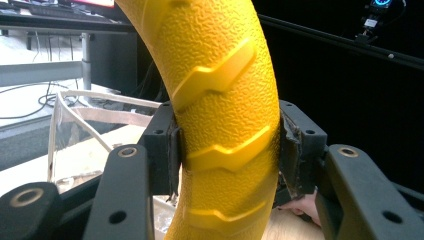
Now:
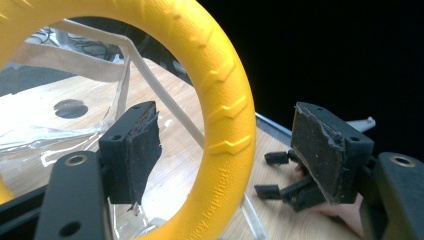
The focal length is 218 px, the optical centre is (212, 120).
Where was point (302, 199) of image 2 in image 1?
[275, 199]
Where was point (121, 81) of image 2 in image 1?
hidden
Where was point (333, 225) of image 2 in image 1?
[303, 223]
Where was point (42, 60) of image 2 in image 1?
[121, 119]
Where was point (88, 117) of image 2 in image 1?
hidden
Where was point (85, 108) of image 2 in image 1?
hidden
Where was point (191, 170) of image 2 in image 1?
hidden
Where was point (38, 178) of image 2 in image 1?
hidden
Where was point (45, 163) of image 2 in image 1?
hidden
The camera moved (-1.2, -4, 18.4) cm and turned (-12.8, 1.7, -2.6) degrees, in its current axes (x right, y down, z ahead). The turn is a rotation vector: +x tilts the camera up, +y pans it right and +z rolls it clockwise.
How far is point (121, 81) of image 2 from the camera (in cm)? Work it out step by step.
Match in image 1: hidden, so can't triangulate
Estimated depth ≈ 25.5 cm
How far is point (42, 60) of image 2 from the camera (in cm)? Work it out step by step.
Match in image 1: (121, 119)
Lens distortion: small
With the camera's turn undone = (121, 119) rotated by (12.8, -1.7, 2.6) degrees = (112, 65)
Disparity in x = 112 - 42 = 70 px
Pixels from centre = 112 - 212 = -100 px
Depth = (focal length * move right - pixels from centre * move ahead) / disparity = (218 * (-1.2) - (-100) * 18.4) / 70 = (-261.6 - (-1840)) / 70 = 1578.4 / 70 = 22.5 cm
